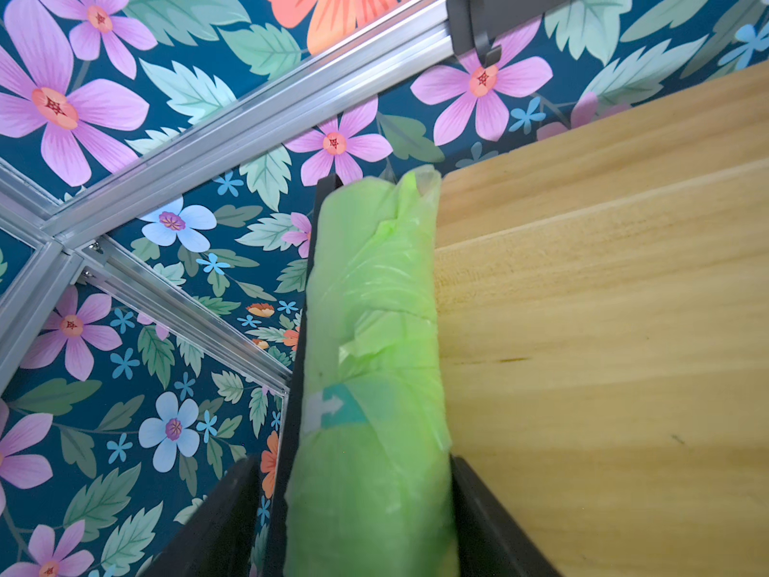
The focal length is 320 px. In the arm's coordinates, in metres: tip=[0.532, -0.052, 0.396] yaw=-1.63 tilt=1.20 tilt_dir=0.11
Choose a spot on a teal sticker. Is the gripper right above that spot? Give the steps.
Teal sticker: pixel (333, 407)
Spot straight below the gripper: (354, 473)
Error right in the picture ≈ 0.003 m
Error up in the picture ≈ 0.010 m
Picture right, in the arm's axes = (cos(yaw), sin(yaw)) = (cos(-1.63), sin(-1.63)) = (-0.059, -0.998)
Picture up, in the arm's axes = (-sin(yaw), cos(yaw)) = (0.998, -0.059)
Move = error right · picture right + error up · picture up = 0.003 · (-0.059, -0.998) + 0.010 · (0.998, -0.059) = (0.010, -0.004) m
New position = tip + move = (0.532, -0.052) + (0.010, -0.004) = (0.542, -0.056) m
Distance to move = √(0.010² + (-0.004)²) = 0.011 m
Lined up (within 0.02 m)? 0.011 < 0.02, so yes
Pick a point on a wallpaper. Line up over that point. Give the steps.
Wallpaper: pixel (148, 359)
Spot straight below the gripper: (354, 473)
Error right in the picture ≈ -0.341 m
Error up in the picture ≈ 0.176 m
Picture right, in the arm's axes = (cos(yaw), sin(yaw)) = (cos(-1.63), sin(-1.63)) = (-0.059, -0.998)
Picture up, in the arm's axes = (-sin(yaw), cos(yaw)) = (0.998, -0.059)
Move = error right · picture right + error up · picture up = -0.341 · (-0.059, -0.998) + 0.176 · (0.998, -0.059) = (0.196, 0.330) m
New position = tip + move = (0.532, -0.052) + (0.196, 0.330) = (0.728, 0.278) m
Distance to move = √(0.196² + 0.330²) = 0.384 m
Lined up before moving (within 0.02 m)? 0.384 ≥ 0.02, so no
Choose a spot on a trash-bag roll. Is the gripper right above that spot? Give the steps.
Trash-bag roll: pixel (372, 349)
Spot straight below the gripper: (354, 473)
Error right in the picture ≈ 0.015 m
Error up in the picture ≈ 0.024 m
Picture right, in the arm's axes = (cos(yaw), sin(yaw)) = (cos(-1.63), sin(-1.63)) = (-0.059, -0.998)
Picture up, in the arm's axes = (-sin(yaw), cos(yaw)) = (0.998, -0.059)
Move = error right · picture right + error up · picture up = 0.015 · (-0.059, -0.998) + 0.024 · (0.998, -0.059) = (0.023, -0.016) m
New position = tip + move = (0.532, -0.052) + (0.023, -0.016) = (0.555, -0.068) m
Distance to move = √(0.023² + (-0.016)²) = 0.028 m
Lined up (within 0.02 m)? 0.028 ≥ 0.02, so no
